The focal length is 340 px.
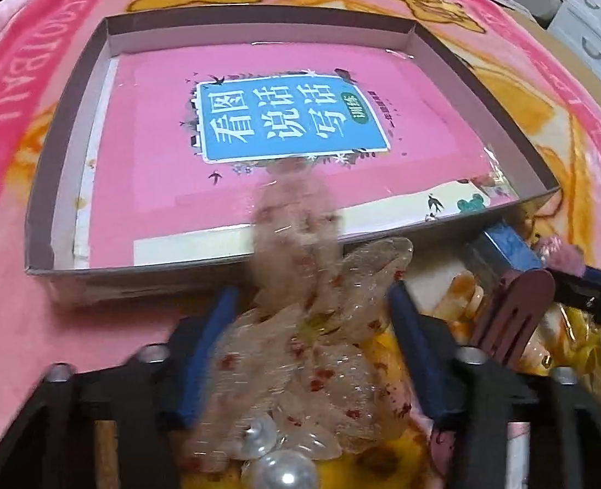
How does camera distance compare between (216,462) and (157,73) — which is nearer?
(216,462)

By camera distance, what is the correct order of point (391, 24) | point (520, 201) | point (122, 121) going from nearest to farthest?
point (520, 201) < point (122, 121) < point (391, 24)

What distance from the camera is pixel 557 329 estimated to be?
166 millimetres

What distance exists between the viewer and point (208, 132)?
19.4cm

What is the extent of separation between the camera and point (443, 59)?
0.262 meters

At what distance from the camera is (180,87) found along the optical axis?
0.703 feet

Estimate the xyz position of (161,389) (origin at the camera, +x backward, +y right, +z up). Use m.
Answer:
(-0.071, -0.033, -0.035)

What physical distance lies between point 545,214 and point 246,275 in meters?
0.244

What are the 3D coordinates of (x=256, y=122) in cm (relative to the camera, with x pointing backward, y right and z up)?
(-20.4, -2.9, 7.7)

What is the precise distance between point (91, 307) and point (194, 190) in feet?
0.268

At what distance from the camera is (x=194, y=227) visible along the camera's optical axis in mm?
163

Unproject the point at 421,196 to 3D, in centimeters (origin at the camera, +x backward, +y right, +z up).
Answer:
(-20.0, 7.6, 2.9)

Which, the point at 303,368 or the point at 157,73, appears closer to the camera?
the point at 303,368

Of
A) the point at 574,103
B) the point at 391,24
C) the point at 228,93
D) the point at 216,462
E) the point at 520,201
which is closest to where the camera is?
the point at 216,462

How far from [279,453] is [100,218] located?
0.140 meters

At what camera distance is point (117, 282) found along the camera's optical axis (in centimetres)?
11.7

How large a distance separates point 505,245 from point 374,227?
77 mm

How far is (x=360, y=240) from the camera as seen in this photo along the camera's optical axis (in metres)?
0.131

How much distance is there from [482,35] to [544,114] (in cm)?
19.7

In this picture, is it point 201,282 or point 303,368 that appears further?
point 201,282

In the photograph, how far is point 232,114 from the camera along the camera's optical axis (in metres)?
0.205

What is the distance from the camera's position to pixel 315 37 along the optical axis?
0.270 metres

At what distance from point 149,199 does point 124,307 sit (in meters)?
0.061
